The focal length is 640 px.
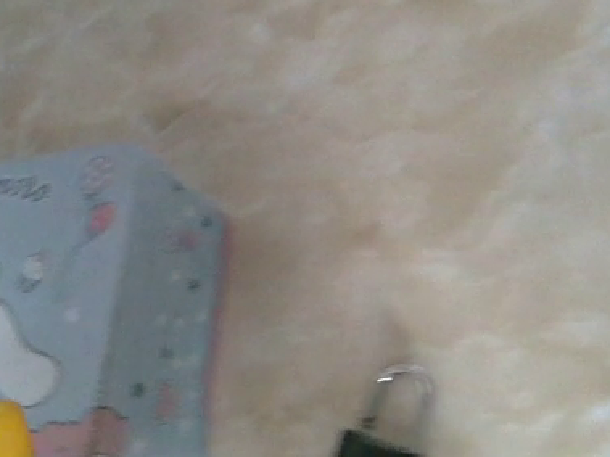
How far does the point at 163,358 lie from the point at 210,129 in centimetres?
13.5

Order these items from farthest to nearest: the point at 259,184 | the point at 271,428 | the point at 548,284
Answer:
the point at 259,184, the point at 271,428, the point at 548,284

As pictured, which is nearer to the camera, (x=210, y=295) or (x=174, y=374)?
(x=174, y=374)

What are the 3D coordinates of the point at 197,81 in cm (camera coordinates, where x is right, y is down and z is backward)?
(-6.0, -8.3, -35.5)

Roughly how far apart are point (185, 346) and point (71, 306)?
0.052 m

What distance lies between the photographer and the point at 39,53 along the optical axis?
1.382 ft

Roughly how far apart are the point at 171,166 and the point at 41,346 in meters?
0.132

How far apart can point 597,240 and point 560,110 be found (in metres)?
0.060

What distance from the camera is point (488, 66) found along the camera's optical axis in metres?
0.284

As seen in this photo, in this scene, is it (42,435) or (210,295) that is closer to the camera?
(42,435)

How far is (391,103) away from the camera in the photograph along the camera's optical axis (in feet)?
0.978

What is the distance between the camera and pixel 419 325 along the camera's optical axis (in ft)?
0.845

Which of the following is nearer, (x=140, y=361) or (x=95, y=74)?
(x=140, y=361)

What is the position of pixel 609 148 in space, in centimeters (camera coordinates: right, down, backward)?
(12.4, -3.2, -24.9)

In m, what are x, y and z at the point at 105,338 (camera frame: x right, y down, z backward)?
(-0.069, 0.038, -0.225)

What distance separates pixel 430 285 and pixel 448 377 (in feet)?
0.123

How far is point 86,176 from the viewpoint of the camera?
256 millimetres

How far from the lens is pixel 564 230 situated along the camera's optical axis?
0.808 ft

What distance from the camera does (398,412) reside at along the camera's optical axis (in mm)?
249

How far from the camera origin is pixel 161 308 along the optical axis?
25.4cm

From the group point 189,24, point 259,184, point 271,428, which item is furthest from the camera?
point 189,24

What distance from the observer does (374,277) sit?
272mm

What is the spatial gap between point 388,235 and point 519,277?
5.8cm
